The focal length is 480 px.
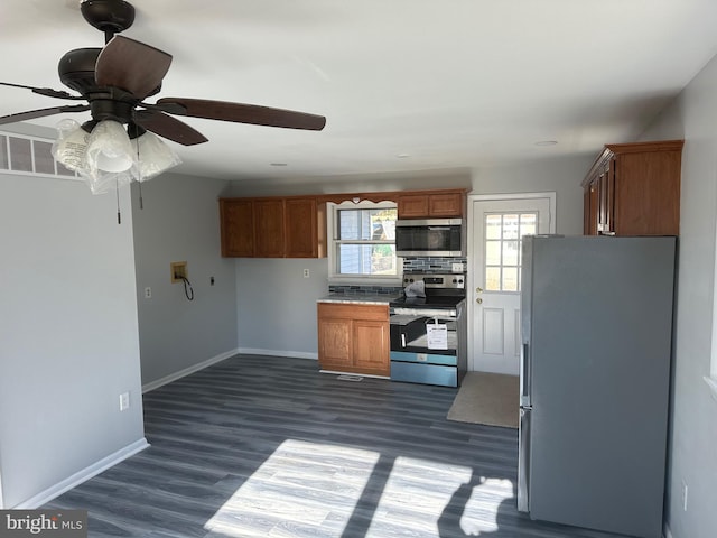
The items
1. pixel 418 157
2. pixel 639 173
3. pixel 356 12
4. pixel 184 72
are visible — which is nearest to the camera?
pixel 356 12

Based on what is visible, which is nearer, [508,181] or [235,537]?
[235,537]

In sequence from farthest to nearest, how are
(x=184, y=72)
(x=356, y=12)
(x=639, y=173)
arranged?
(x=639, y=173), (x=184, y=72), (x=356, y=12)

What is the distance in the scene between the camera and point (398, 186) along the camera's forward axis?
5598 millimetres

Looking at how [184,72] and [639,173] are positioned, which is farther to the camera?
[639,173]

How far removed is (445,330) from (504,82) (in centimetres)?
306

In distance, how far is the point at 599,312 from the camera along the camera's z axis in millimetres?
2551

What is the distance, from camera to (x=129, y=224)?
3600 millimetres

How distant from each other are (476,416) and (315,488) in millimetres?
1731

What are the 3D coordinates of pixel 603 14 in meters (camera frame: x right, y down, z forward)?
(0.80, -0.83, 1.56)

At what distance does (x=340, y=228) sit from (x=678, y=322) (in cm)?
411

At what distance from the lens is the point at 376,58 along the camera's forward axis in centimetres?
194

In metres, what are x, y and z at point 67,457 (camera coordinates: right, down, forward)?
(-1.93, 1.25, 3.16)

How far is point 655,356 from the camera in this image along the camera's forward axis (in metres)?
2.49

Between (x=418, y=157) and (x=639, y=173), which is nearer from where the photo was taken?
(x=639, y=173)

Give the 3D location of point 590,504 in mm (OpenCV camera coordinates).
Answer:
(1286, 1304, 2637)

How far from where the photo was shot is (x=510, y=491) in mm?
3027

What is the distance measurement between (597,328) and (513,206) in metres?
2.87

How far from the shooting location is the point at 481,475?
3.22 metres

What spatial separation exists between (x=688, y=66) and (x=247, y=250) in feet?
16.2

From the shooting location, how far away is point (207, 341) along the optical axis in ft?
19.3

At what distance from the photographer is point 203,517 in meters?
2.80

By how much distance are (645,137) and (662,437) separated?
2.08 metres
